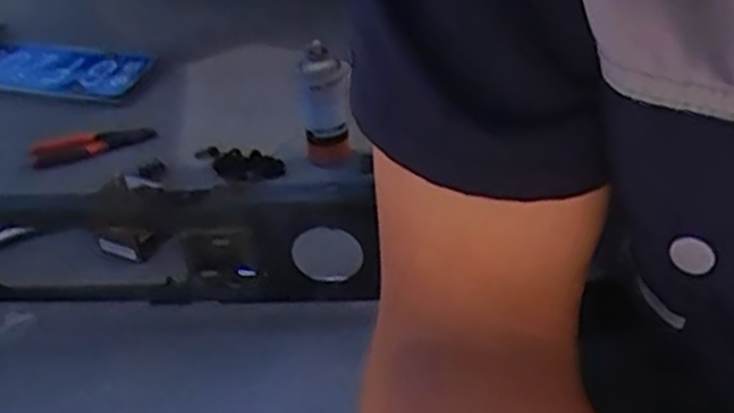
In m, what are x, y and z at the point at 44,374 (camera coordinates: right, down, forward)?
(-0.370, 0.193, 0.986)

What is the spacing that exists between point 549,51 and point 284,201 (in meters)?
0.682

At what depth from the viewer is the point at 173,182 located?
4.091ft

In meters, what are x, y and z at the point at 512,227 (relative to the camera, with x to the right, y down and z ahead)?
(0.047, 0.007, 0.272)

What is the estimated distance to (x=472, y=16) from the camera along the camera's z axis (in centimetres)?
25.6

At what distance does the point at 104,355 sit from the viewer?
988 millimetres

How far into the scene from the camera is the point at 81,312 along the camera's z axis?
105.3 centimetres

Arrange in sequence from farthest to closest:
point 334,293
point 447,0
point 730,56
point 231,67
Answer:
point 231,67 > point 334,293 > point 447,0 > point 730,56

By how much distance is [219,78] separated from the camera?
1.480m

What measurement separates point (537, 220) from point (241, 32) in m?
1.390

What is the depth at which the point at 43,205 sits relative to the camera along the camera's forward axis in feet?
3.644

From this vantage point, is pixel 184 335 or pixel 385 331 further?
pixel 184 335

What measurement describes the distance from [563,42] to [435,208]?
0.222ft

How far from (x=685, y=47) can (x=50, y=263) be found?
102.2cm

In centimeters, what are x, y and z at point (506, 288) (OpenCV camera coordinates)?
(4.5, 2.7, 27.5)

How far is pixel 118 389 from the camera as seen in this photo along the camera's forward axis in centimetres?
95.6

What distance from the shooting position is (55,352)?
1.011 metres

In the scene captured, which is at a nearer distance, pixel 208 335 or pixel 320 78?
pixel 208 335

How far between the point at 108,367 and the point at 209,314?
12.7 cm

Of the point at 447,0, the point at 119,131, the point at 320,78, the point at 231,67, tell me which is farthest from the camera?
the point at 231,67

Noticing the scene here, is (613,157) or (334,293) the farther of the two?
(334,293)

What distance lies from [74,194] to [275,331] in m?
0.375

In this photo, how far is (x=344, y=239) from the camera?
0.942m
